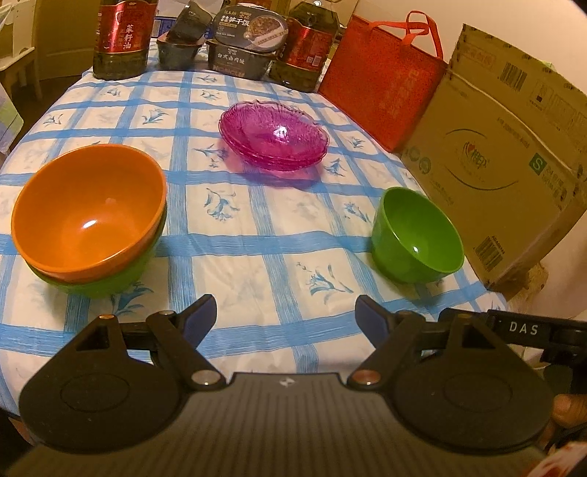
Input: Which is farther out, the surface at [452, 220] or the cardboard box at [506, 147]?
a. the cardboard box at [506, 147]
b. the surface at [452, 220]
Output: b.
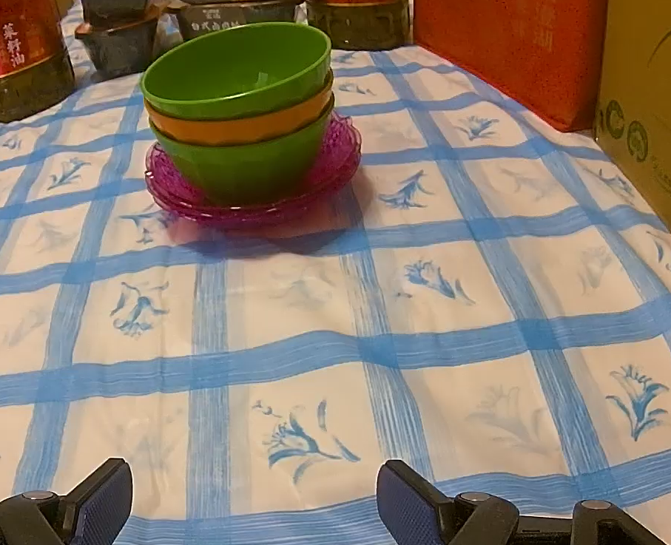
Input: Which is farther out, the surface at [312, 200] or the surface at [567, 353]?
a. the surface at [567, 353]
b. the surface at [312, 200]
Output: b.
